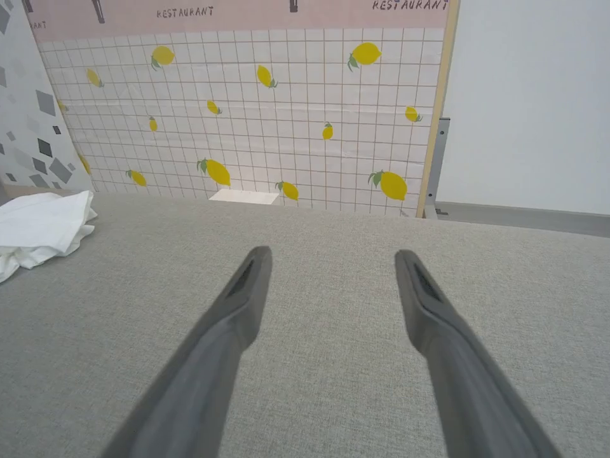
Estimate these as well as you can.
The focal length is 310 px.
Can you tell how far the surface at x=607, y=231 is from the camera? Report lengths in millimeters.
around 964 millimeters
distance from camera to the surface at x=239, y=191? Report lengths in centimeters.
around 108.8 centimeters
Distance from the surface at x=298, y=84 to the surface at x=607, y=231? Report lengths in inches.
around 43.6 inches
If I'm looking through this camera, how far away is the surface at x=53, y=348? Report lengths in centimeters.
around 27.4 centimeters
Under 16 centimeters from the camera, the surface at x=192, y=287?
nope
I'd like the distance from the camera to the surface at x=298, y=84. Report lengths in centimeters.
around 85.8 centimeters
